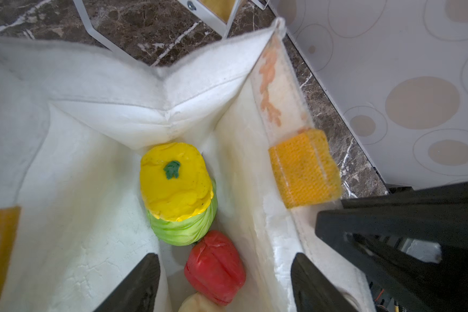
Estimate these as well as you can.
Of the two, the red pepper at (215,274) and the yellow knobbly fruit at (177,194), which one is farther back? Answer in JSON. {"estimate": "red pepper"}
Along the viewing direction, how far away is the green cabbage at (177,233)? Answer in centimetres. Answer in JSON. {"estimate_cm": 18.9}
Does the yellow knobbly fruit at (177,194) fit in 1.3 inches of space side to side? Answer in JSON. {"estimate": false}
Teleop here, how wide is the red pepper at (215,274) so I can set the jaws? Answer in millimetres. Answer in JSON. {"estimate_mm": 71}
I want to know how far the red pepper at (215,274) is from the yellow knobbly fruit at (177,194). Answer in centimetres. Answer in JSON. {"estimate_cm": 12.4}
